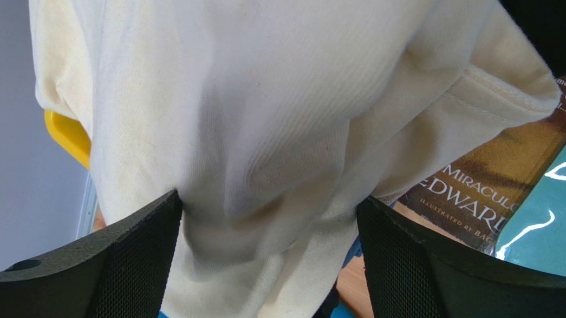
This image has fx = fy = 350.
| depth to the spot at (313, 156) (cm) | 10.3 |
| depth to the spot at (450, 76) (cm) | 9.7 |
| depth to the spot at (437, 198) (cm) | 20.5 |
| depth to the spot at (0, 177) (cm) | 34.2 |
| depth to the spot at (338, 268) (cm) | 14.9 |
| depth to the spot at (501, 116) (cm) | 10.9 |
